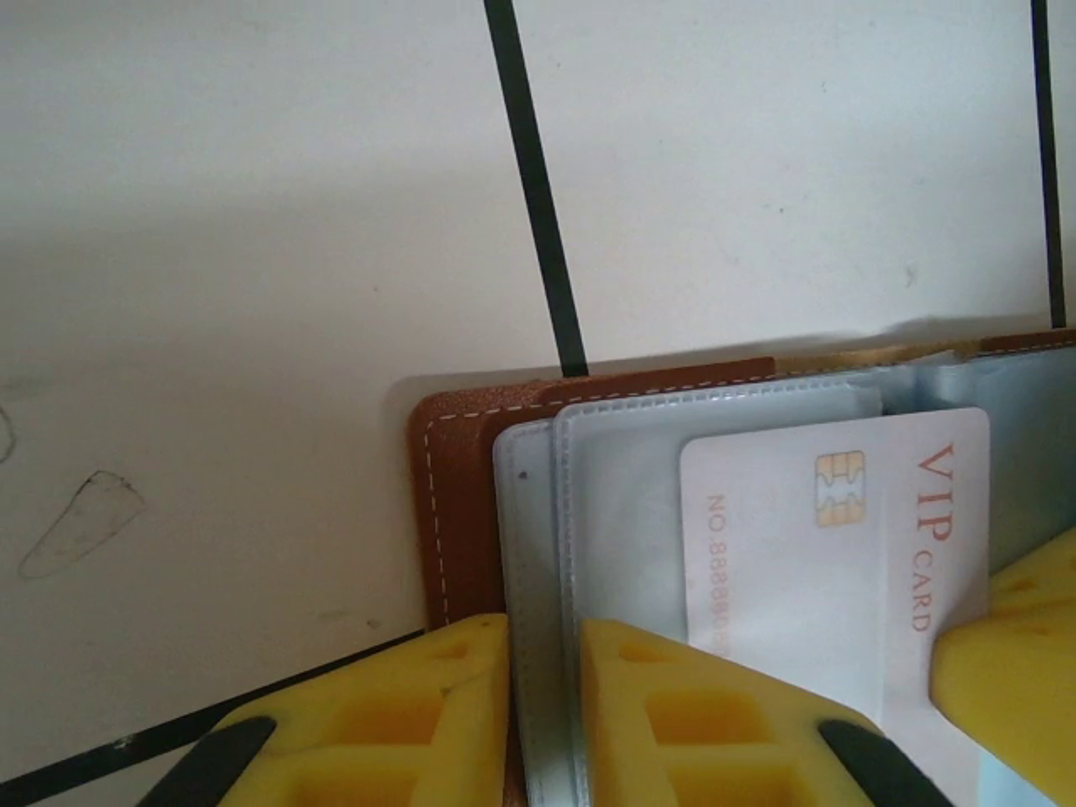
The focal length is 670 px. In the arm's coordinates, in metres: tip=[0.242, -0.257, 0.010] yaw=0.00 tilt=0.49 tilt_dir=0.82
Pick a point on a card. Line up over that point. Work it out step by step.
Card: pixel (834, 537)
Where the gripper would land: (544, 649)
Error right in the picture: about 0.045 m
Error up in the picture: about 0.013 m
Picture right, in the arm's axes = (cos(yaw), sin(yaw)) = (cos(0.00), sin(0.00)) = (1.000, 0.000)
Picture up, in the arm's axes = (-sin(yaw), cos(yaw)) = (0.000, 1.000)
Move = error right * picture right + error up * picture up = 0.045 * (1.000, 0.000) + 0.013 * (0.000, 1.000) = (0.045, 0.013) m
Target = tip + move = (0.242, -0.257) + (0.045, 0.013) = (0.287, -0.244) m
Length of the move = sqrt(0.045^2 + 0.013^2) = 0.047 m
Lined up before moving (within 0.02 m)? 0.047 >= 0.02, so no
